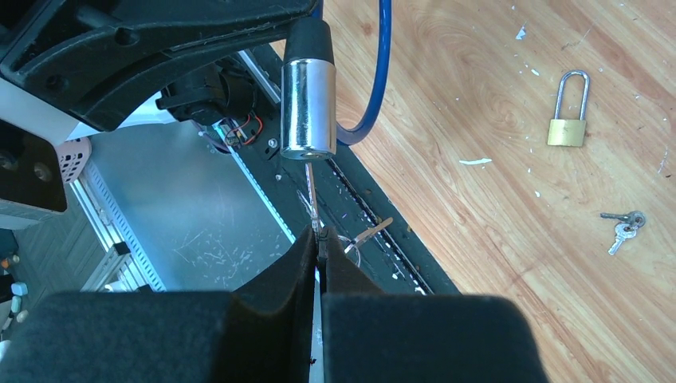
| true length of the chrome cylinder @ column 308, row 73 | 0.042 m |
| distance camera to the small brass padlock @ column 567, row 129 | 0.332 m |
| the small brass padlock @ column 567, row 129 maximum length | 0.073 m |
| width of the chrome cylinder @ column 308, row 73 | 0.023 m |
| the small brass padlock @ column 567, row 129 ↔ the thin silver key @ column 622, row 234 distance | 0.115 m |
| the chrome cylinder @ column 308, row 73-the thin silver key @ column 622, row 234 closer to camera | the chrome cylinder |
